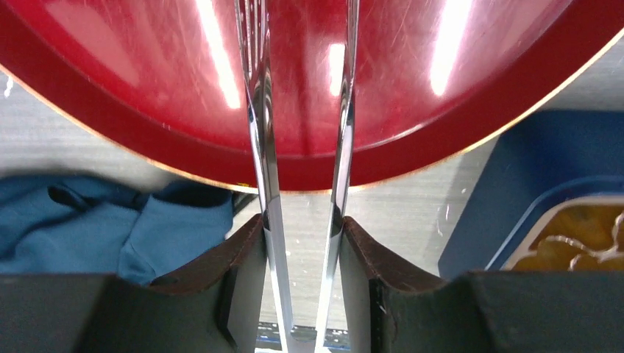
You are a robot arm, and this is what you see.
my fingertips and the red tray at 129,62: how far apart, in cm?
roughly 13.3 centimeters

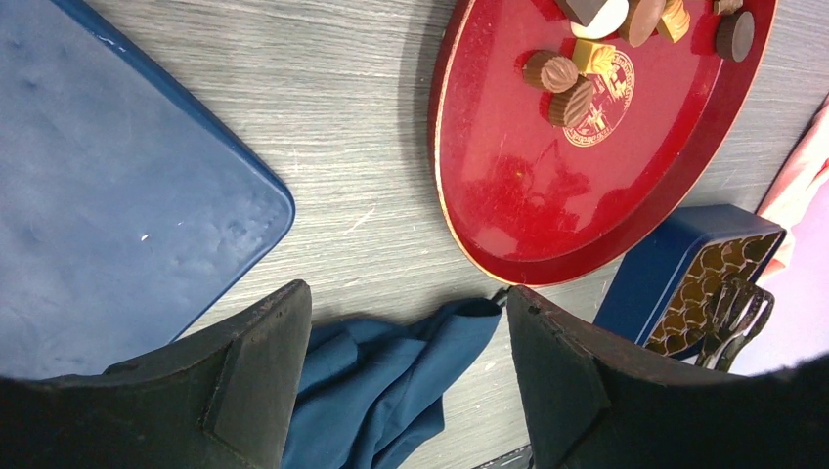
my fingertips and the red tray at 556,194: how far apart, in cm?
roughly 23.4 centimeters

